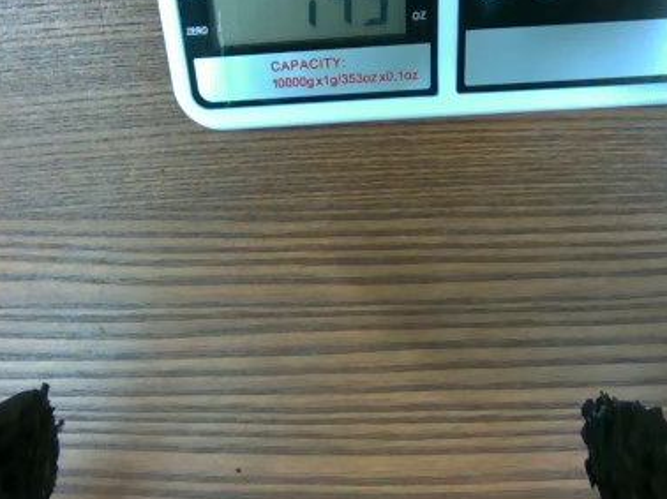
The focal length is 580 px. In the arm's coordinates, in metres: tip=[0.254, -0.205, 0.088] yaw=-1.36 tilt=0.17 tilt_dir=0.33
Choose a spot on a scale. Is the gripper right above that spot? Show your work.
Scale: pixel (355, 13)
Spot straight below the gripper: (338, 242)
Error right in the picture ~ 0.004 m
Error up in the picture ~ 0.071 m
Picture right, in the arm's axes = (cos(yaw), sin(yaw)) = (cos(-1.36), sin(-1.36)) = (0.209, -0.978)
Picture up, in the arm's axes = (-sin(yaw), cos(yaw)) = (0.978, 0.209)
Move = error right * picture right + error up * picture up = 0.004 * (0.209, -0.978) + 0.071 * (0.978, 0.209) = (0.070, 0.011) m
New position = tip + move = (0.254, -0.205) + (0.070, 0.011) = (0.324, -0.194) m
Length of the move = sqrt(0.070**2 + 0.011**2) = 0.071 m
Lined up (within 0.02 m)? 0.071 >= 0.02, so no
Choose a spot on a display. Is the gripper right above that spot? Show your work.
Display: pixel (320, 0)
Spot straight below the gripper: (338, 242)
Error right in the picture ~ -0.006 m
Error up in the picture ~ 0.074 m
Picture right, in the arm's axes = (cos(yaw), sin(yaw)) = (cos(-1.36), sin(-1.36)) = (0.209, -0.978)
Picture up, in the arm's axes = (-sin(yaw), cos(yaw)) = (0.978, 0.209)
Move = error right * picture right + error up * picture up = -0.006 * (0.209, -0.978) + 0.074 * (0.978, 0.209) = (0.071, 0.021) m
New position = tip + move = (0.254, -0.205) + (0.071, 0.021) = (0.325, -0.184) m
Length of the move = sqrt(0.071**2 + 0.021**2) = 0.074 m
Lined up (within 0.02 m)? 0.074 >= 0.02, so no
